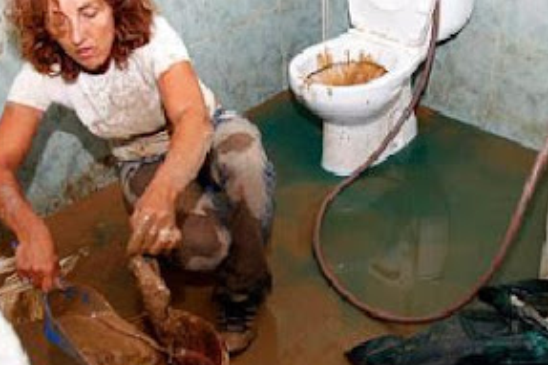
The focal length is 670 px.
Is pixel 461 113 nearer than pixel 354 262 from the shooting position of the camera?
No

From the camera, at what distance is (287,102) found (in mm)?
2894

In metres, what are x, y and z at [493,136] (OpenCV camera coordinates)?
(0.85, -0.17, 2.58)

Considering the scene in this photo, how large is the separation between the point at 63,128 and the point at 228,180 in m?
0.74

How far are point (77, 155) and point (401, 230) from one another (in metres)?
1.10

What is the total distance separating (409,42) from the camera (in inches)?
90.3

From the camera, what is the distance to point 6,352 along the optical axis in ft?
2.61

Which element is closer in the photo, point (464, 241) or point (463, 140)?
point (464, 241)

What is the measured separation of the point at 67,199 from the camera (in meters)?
2.32

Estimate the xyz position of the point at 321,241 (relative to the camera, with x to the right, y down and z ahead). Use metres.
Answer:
(0.15, 0.19, 2.13)

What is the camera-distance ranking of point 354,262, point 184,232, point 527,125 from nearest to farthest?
point 184,232 < point 354,262 < point 527,125

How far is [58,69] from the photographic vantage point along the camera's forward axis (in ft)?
5.26

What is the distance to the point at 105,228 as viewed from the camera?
2.26 metres

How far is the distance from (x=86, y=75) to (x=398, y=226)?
109cm

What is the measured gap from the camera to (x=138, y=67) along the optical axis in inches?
65.0

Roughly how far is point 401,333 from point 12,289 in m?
1.11

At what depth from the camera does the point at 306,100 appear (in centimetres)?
217

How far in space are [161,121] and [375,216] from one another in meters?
0.83

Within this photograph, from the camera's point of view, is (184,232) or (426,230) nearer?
(184,232)

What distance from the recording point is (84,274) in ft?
6.78

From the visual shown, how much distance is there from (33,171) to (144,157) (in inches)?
21.9

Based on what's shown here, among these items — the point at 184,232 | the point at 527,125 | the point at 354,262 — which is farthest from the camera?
the point at 527,125

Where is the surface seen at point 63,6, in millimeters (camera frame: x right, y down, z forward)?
(-427, -355, 1436)
